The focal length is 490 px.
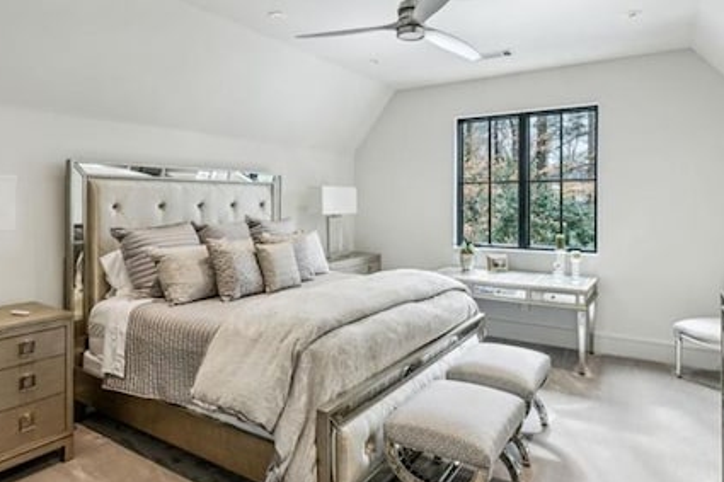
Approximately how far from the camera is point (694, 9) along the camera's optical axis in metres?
3.23

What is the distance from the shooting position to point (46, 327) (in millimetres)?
2734

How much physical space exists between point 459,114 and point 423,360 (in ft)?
10.9

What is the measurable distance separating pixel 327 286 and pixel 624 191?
309 centimetres

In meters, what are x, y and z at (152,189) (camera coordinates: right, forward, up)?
(-1.64, 3.83, 0.41)

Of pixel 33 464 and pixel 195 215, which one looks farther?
pixel 195 215

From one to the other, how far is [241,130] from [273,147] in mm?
528

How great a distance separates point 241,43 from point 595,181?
3.51m

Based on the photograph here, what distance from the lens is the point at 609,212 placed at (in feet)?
15.1

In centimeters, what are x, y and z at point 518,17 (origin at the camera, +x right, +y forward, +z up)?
(115, 342, 164)

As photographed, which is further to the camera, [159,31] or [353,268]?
[353,268]

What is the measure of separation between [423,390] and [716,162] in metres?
3.44

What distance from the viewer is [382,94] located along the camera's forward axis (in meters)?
5.60

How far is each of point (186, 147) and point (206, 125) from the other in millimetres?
270

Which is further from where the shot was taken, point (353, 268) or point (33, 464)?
point (353, 268)

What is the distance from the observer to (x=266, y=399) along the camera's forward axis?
7.39 ft

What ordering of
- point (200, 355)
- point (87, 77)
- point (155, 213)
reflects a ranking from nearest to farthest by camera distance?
point (200, 355) → point (87, 77) → point (155, 213)

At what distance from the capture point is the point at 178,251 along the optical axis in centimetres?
323

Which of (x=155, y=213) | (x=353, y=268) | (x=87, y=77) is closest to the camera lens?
(x=87, y=77)

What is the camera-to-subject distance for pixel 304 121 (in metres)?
5.11

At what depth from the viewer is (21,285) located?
3251mm

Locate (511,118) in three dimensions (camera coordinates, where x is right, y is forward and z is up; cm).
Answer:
(160, 509, 132)

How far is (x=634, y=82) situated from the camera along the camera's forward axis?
437 cm
